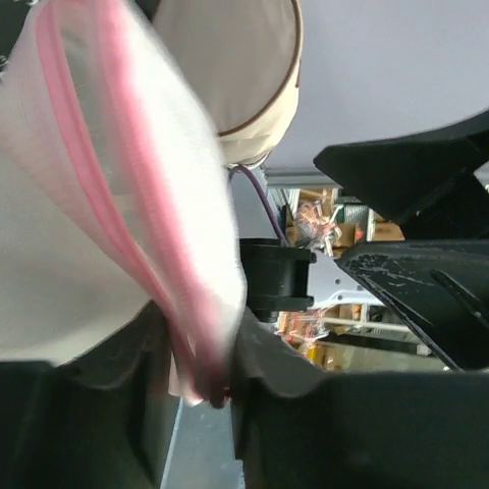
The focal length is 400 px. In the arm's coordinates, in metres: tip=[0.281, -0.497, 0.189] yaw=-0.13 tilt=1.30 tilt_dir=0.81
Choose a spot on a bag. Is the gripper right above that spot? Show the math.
Bag: pixel (234, 48)
Going straight down, the gripper lands at: (14, 287)
Gap right in the picture ≈ 0.180 m
Gap up in the picture ≈ 0.196 m
Picture right, in the arm's axes = (cos(yaw), sin(yaw)) = (cos(-0.13), sin(-0.13)) = (0.992, -0.130)
Picture up, in the arm's axes = (-sin(yaw), cos(yaw)) = (0.130, 0.992)
Move = gap right × picture right + gap up × picture up = 0.180 × (0.992, -0.130) + 0.196 × (0.130, 0.992) = (0.204, 0.171) m
New position = tip + move = (0.281, -0.497) + (0.204, 0.171) = (0.485, -0.326) m
Distance to move = √(0.204² + 0.171²) = 0.266 m
Lined up (within 0.02 m)? 0.266 ≥ 0.02, so no
